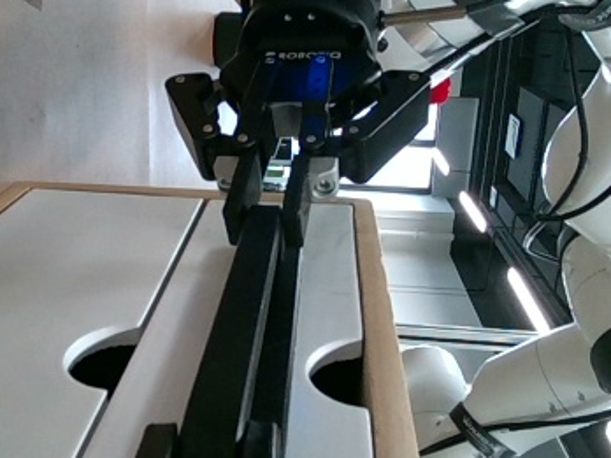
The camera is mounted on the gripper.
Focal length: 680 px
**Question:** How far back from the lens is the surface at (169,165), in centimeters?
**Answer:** Maybe 82.5 centimeters.

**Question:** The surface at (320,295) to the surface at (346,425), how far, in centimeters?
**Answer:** Roughly 8.0 centimeters.

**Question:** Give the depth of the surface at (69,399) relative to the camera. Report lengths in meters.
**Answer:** It's roughly 0.215 meters from the lens.

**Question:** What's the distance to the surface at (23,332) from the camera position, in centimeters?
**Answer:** Approximately 25.1 centimeters.

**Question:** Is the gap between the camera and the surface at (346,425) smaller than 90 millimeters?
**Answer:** no

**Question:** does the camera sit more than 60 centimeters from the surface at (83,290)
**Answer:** no

